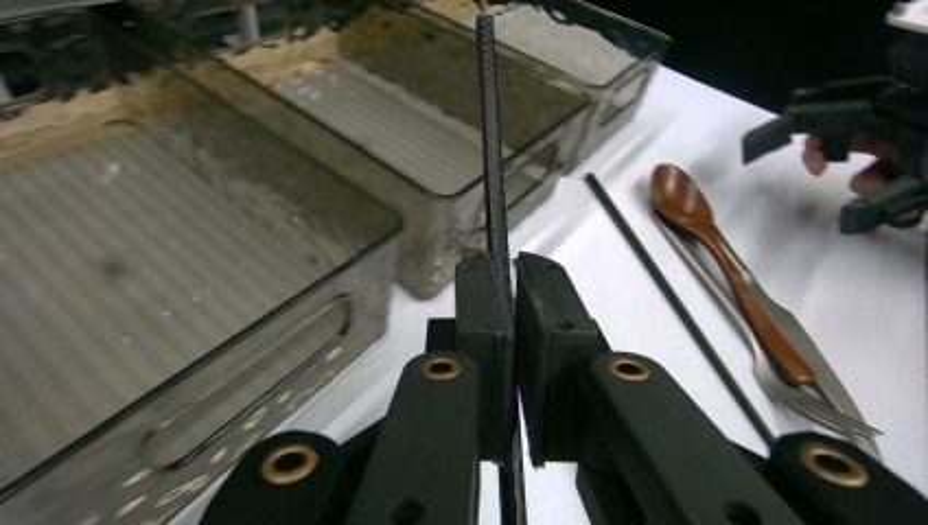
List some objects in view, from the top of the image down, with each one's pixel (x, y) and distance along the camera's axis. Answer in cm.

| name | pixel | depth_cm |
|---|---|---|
| clear gray plastic bin | [609, 57] | 44.5 |
| brown wooden spoon | [677, 197] | 34.7 |
| clear gray plastic bin | [178, 278] | 25.0 |
| silver knife | [830, 388] | 26.4 |
| silver fork | [802, 401] | 25.7 |

